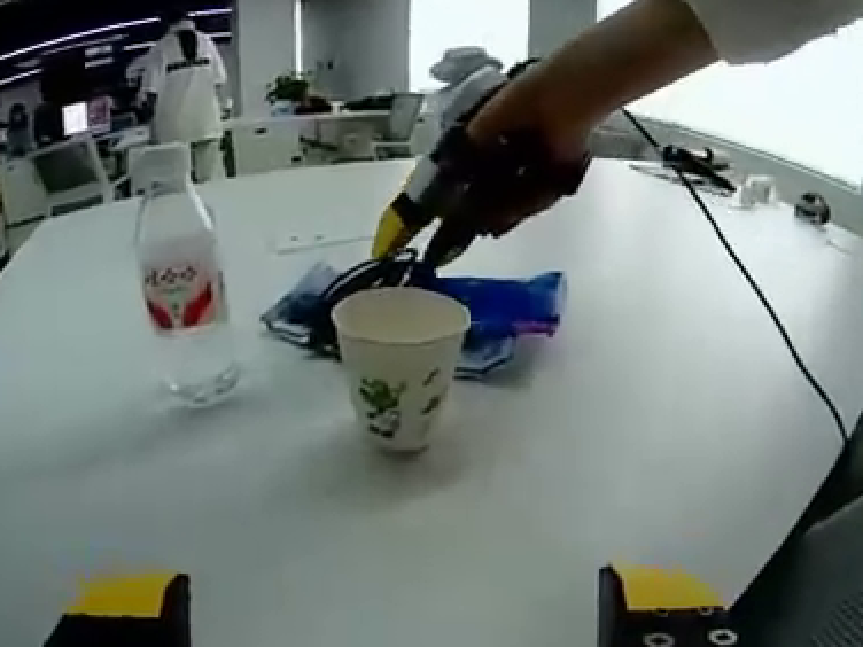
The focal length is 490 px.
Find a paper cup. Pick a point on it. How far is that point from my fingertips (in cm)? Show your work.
Where the fingertips would meet: pixel (383, 548), depth ≈ 12.4 cm
Paper cup: pixel (416, 349), depth ≈ 24.0 cm
Forward = object depth - fingertip depth = 24.0 - 12.4 = 11.6 cm
Right of the fingertips ≈ 1.4 cm
Down from the fingertips ≈ -5.7 cm
Straight-line distance = √(forward² + right² + down²) = √(11.6² + 1.4² + (-5.7)²) = 13.0 cm
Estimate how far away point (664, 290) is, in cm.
50.5
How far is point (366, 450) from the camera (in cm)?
28.7
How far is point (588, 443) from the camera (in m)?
0.29
